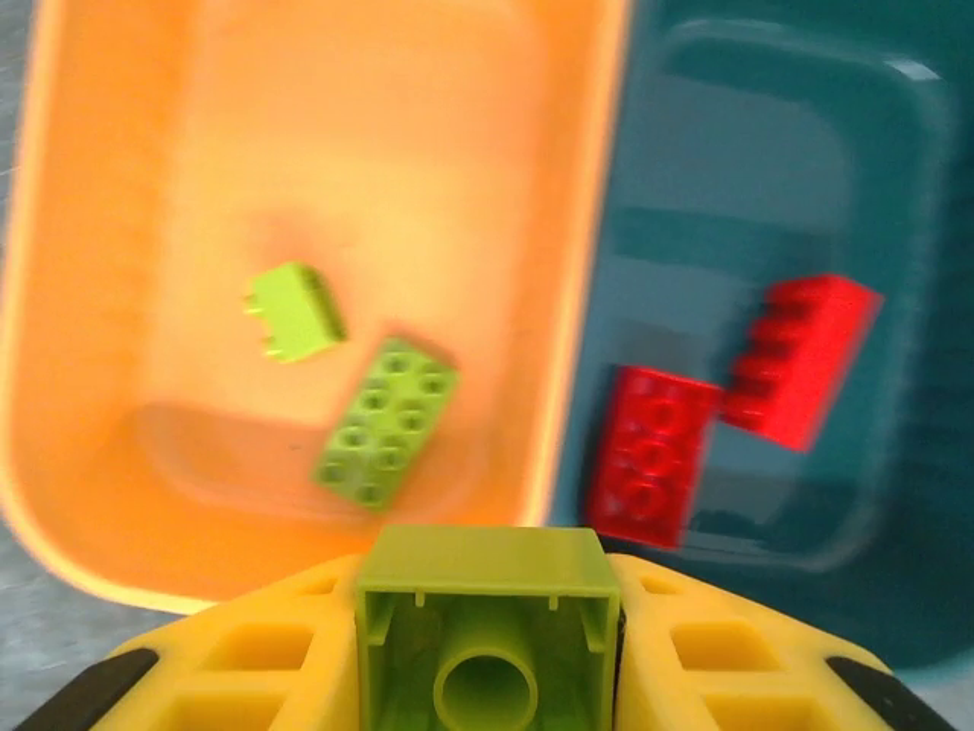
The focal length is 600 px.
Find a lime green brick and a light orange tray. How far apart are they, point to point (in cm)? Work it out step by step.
Lime green brick: pixel (487, 602), depth ≈ 7.8 cm
Light orange tray: pixel (518, 290), depth ≈ 23.8 cm
Gap across the image ≈ 6.3 cm
Depth gap = 23.8 - 7.8 = 16.0 cm
Straight-line distance = √(gap across the image² + depth gap²) = √(6.3² + 16.0²) = 17.2 cm
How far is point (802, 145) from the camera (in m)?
0.245
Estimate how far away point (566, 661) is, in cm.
7.7
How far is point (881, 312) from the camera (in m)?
0.248
